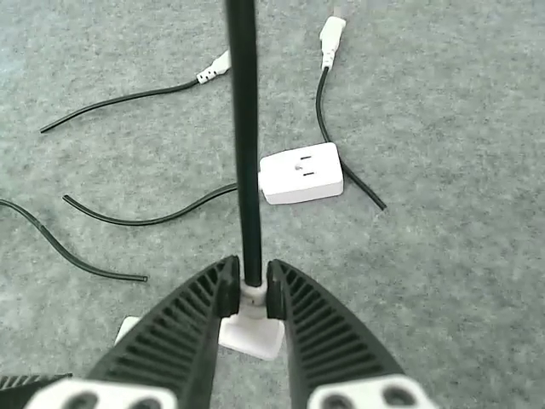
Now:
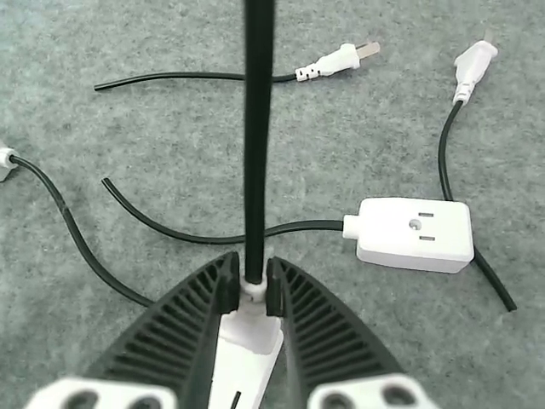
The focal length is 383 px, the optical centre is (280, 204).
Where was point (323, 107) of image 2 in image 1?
[224, 99]
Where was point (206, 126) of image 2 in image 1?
[136, 138]
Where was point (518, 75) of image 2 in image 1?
[371, 34]
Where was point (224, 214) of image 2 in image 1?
[164, 199]
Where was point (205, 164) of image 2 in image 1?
[142, 166]
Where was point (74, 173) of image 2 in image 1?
[41, 200]
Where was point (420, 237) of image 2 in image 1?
[304, 174]
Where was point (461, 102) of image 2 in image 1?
[327, 68]
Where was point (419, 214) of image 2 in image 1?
[301, 158]
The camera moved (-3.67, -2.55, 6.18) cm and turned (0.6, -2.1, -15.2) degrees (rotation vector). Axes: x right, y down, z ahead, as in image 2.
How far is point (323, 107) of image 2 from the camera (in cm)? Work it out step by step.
In image 1: (224, 99)
Lens distortion: small
With the camera's turn undone = (224, 99) rotated by (-0.6, 2.1, 15.2) degrees = (267, 95)
Disparity in x = 267 − 323 = -56 px
Pixels from centre = 267 − 280 = -13 px
Depth = (focal length × move right − pixels from centre × move ahead) / disparity = (383 × (-3.67) − (-13) × 6.18) / (-56) = (-1405.61 − (-80.34)) / (-56) = -1325.27 / (-56) = 23.7 cm
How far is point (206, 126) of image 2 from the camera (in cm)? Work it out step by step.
In image 1: (136, 138)
Lens distortion: small
With the camera's turn undone = (136, 138) rotated by (-0.6, 2.1, 15.2) degrees = (173, 110)
Disparity in x = 173 − 206 = -33 px
Pixels from centre = 173 − 280 = -107 px
Depth = (focal length × move right − pixels from centre × move ahead) / disparity = (383 × (-3.67) − (-107) × 6.18) / (-33) = (-1405.61 − (-661.26)) / (-33) = -744.35 / (-33) = 22.6 cm
